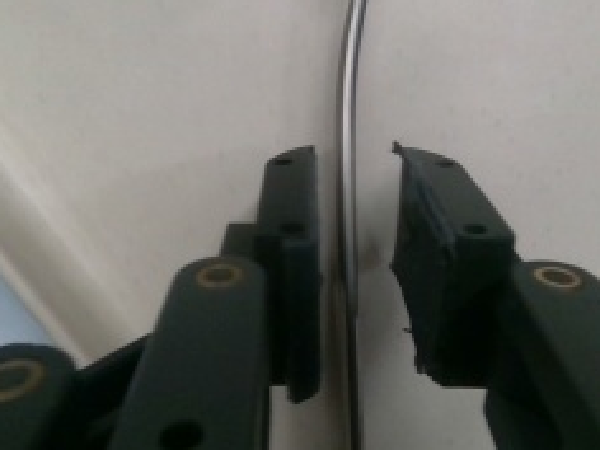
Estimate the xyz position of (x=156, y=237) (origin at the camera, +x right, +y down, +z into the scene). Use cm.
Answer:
(-2.7, 0.3, 10.7)

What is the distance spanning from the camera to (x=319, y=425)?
0.111 metres

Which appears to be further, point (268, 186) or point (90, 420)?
point (268, 186)

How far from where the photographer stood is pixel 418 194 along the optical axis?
8.9 cm

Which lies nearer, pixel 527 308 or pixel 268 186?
pixel 527 308

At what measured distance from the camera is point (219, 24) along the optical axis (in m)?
0.110

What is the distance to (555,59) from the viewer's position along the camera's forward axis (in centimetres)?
12.0

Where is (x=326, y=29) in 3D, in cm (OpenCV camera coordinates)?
(0.6, -3.9, 11.3)

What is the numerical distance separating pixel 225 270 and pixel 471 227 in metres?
0.035

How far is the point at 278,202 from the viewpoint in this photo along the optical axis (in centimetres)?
8.5

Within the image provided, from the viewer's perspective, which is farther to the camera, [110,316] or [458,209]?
[110,316]

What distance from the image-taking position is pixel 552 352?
6.0 cm

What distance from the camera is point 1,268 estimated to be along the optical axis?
10.2cm

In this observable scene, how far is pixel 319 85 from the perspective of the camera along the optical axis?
0.370 feet

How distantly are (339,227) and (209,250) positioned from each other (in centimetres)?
2.6

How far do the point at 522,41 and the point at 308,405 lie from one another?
0.090 metres

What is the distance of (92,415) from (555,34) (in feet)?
0.384

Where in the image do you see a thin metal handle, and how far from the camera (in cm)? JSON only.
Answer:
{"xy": [349, 97], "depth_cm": 11.3}
